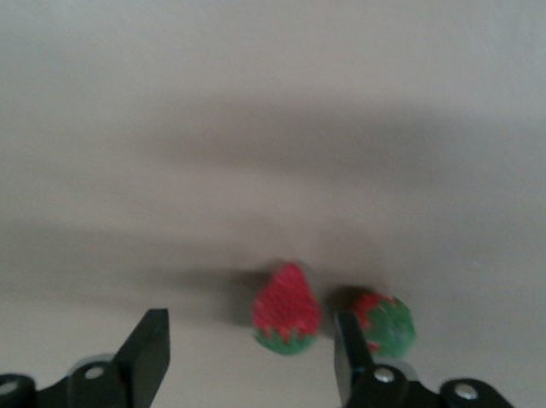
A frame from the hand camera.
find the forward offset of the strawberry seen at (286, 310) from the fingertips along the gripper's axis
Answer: 3.0 cm.
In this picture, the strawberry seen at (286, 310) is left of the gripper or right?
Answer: Right.
